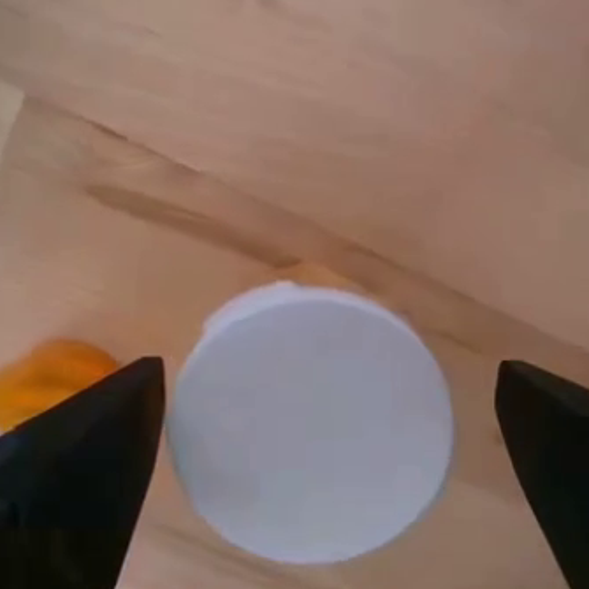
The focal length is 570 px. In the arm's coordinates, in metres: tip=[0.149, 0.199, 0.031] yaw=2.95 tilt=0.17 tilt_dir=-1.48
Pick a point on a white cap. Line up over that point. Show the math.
White cap: at (310, 417)
Going straight down, the gripper lands at: (338, 376)
Offset right in the image ≈ -0.005 m
Offset up in the image ≈ 0.001 m
Image right, in the arm's axes = (cos(yaw), sin(yaw)) = (cos(2.95), sin(2.95)) = (-0.982, 0.190)
Image up, in the arm's axes = (-sin(yaw), cos(yaw)) = (-0.190, -0.982)
Move = offset right · image right + offset up · image up = -0.005 · (-0.982, 0.190) + 0.001 · (-0.190, -0.982) = (0.005, -0.002) m
Goal = tip + move = (0.149, 0.199) + (0.005, -0.002) = (0.154, 0.197) m
Length of the move = √(0.005² + (-0.002)²) = 0.005 m
Lined up to begin with (within 0.02 m)? 0.005 < 0.02, so yes
